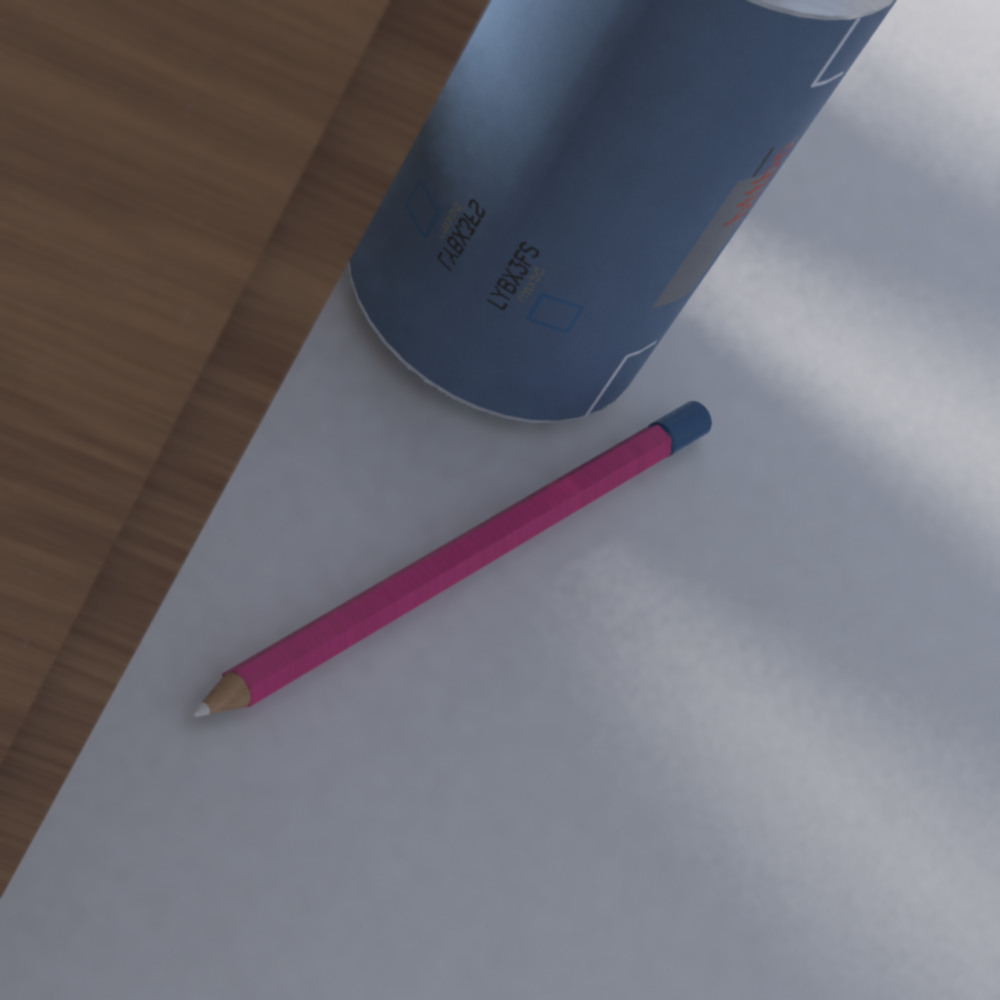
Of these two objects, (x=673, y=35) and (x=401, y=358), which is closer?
(x=673, y=35)

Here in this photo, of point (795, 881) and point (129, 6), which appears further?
point (795, 881)

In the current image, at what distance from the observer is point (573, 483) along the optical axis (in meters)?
0.516

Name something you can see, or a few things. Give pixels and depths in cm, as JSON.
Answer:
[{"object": "pencil", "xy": [452, 562], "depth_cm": 49.0}]

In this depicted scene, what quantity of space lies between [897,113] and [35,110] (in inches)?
17.06

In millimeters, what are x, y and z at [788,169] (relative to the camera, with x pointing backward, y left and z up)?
(-621, -68, 78)

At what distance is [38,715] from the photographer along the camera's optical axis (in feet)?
1.059

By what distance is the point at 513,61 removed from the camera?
0.474 meters

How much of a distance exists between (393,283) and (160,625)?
0.302 feet

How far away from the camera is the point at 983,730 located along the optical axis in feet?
1.746

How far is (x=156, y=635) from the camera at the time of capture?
46.1 centimetres

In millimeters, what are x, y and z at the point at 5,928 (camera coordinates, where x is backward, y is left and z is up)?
(-414, 78, -68)

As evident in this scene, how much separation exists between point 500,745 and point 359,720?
0.028m

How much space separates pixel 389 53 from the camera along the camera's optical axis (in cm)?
24.2

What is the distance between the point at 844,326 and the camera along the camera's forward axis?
1.946ft

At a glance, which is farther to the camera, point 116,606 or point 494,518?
point 494,518

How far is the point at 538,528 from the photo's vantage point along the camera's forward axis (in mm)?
508

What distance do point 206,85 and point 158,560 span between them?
7.2 cm
